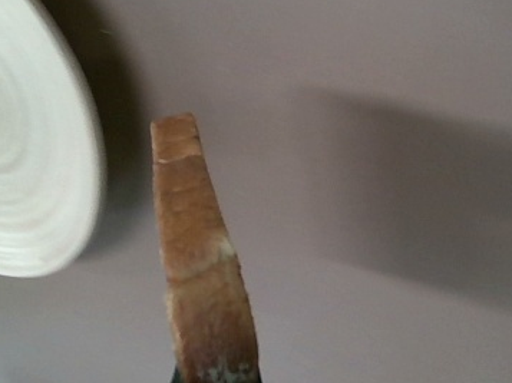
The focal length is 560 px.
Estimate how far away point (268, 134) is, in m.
0.351
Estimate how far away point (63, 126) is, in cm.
37.6
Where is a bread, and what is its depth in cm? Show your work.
Location: (202, 270)
Edge pixels: (167, 296), (243, 282)
Span in the image = √((243 - 167)² + (296 - 282)²) = 77 px
Real span ≈ 1.7 cm
Depth = focal length × real span / span in the image = 560 × 1.7 / 77 = 12.4 cm
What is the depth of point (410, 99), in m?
0.304
